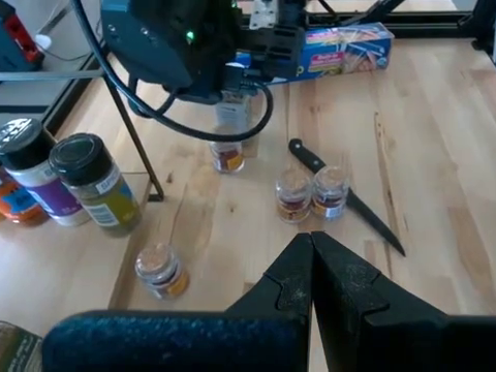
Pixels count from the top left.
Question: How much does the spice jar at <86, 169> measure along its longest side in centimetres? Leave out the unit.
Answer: 10.8

